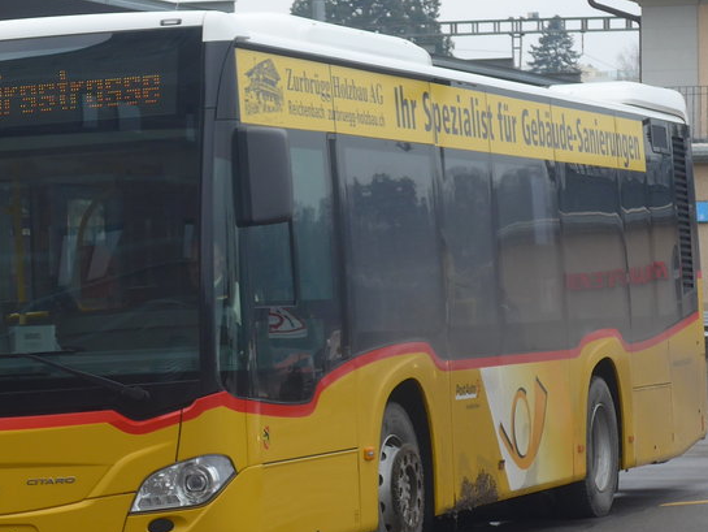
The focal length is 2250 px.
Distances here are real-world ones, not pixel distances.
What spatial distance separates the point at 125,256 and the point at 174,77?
0.88 metres

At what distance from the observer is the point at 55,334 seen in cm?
1053

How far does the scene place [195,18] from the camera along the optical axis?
35.1ft

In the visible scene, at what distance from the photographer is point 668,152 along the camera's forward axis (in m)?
18.3

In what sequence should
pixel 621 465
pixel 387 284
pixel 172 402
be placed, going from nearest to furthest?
pixel 172 402 → pixel 387 284 → pixel 621 465

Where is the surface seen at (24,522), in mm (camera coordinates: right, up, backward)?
(-1547, -1201, -10512)

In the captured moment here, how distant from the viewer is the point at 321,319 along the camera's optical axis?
11.4m

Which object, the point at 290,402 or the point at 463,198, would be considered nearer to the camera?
the point at 290,402

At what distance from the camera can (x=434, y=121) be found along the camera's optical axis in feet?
43.7

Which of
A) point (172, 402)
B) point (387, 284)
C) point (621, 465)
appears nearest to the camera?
point (172, 402)

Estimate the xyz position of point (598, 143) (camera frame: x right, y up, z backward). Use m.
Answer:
(1.77, 0.89, -16.43)

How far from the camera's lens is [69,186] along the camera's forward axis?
10651 mm

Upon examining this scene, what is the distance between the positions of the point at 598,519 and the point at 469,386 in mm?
3058

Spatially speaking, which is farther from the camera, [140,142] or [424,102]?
[424,102]

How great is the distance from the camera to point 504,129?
14.5m

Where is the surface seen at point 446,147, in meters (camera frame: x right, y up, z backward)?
(0.55, 0.70, -13.44)

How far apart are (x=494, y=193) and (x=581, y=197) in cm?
188

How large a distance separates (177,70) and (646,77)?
121 ft

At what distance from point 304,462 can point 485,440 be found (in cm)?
280

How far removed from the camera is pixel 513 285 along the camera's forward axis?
1437 cm

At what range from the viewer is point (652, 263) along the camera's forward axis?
17534mm

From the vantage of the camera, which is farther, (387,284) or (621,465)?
(621,465)

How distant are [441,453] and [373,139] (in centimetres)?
189
